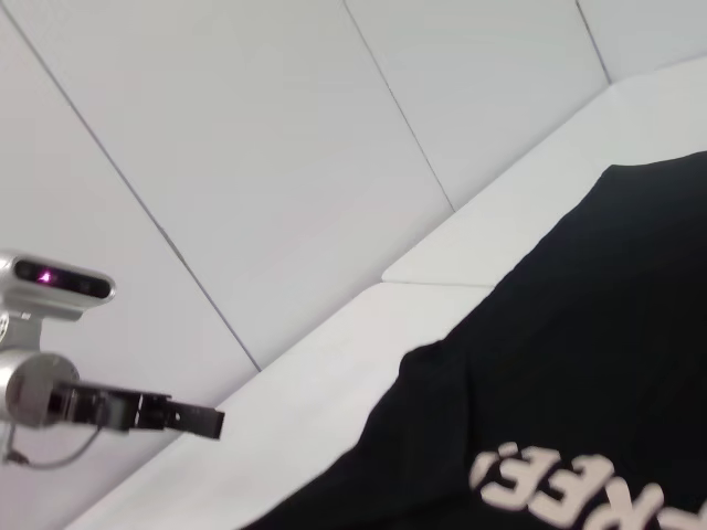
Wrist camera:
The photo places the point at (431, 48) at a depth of 100.7 cm.
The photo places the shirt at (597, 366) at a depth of 50.8 cm.
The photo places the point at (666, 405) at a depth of 43.2 cm.
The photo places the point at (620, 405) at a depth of 45.5 cm.
